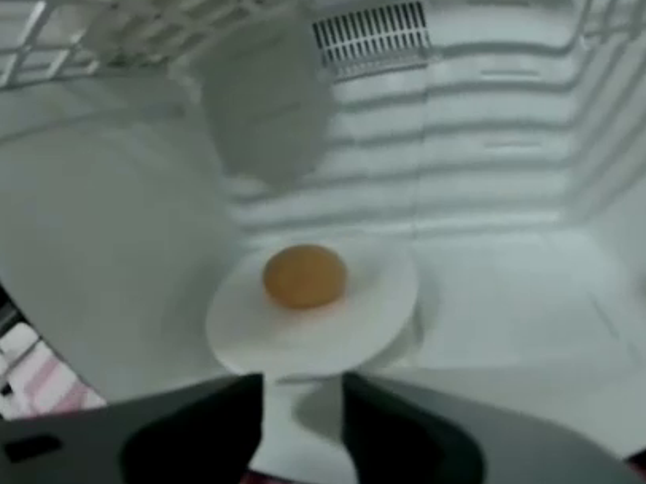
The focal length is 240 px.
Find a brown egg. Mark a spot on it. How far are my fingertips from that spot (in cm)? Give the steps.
Where the fingertips would meet: at (281, 373), depth ≈ 10.7 cm
Brown egg: at (303, 276), depth ≈ 14.7 cm
Ahead = object depth − fingertip depth = 14.7 − 10.7 = 4.0 cm
Right of the fingertips ≈ 1.1 cm
Down from the fingertips ≈ -4.3 cm
Total distance = √(ahead² + right² + down²) = √(4.0² + 1.1² + (-4.3)²) = 6.0 cm
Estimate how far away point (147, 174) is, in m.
0.153
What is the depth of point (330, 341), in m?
0.133
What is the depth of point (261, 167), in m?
0.221
